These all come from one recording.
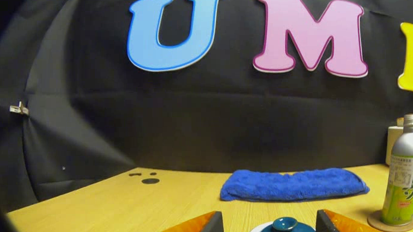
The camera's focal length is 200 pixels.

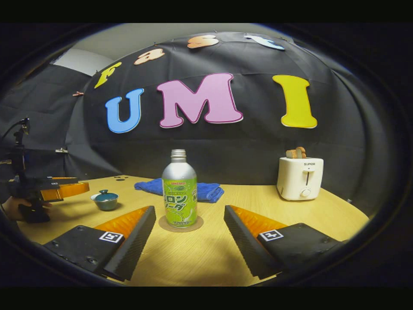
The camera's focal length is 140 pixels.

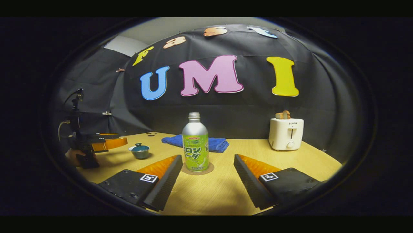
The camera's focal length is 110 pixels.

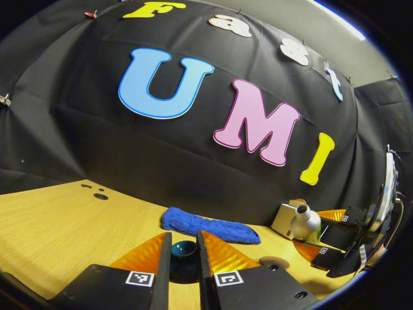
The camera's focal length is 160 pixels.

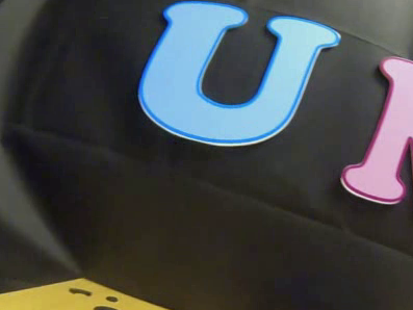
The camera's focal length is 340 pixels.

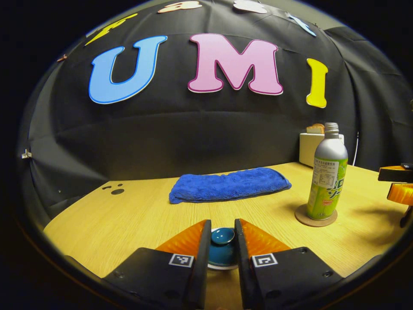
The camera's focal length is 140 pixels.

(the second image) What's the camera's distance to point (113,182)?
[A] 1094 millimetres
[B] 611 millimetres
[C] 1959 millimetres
B
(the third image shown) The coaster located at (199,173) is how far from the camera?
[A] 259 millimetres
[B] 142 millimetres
A
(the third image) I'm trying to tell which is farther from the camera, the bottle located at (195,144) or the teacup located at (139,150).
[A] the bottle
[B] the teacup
B
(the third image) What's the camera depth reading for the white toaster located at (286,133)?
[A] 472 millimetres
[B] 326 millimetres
B
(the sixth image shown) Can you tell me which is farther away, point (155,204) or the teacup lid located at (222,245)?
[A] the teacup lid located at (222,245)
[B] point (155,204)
B
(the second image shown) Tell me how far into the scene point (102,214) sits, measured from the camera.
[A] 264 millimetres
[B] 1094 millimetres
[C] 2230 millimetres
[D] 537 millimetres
A
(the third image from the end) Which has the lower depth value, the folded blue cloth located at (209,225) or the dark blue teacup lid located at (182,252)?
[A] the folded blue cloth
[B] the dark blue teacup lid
B
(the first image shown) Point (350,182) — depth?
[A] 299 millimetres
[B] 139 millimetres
A
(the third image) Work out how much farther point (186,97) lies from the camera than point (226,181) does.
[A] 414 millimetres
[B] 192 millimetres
A
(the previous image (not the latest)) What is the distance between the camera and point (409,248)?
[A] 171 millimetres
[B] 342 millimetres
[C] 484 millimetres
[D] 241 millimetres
C
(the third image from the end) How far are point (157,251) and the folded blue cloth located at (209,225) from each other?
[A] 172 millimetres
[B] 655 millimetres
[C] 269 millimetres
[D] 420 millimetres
D
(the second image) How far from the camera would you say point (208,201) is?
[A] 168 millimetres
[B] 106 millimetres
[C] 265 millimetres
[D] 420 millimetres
D
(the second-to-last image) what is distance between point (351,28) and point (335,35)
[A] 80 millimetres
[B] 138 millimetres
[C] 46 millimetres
C
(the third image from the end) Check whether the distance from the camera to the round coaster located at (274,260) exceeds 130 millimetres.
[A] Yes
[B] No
A
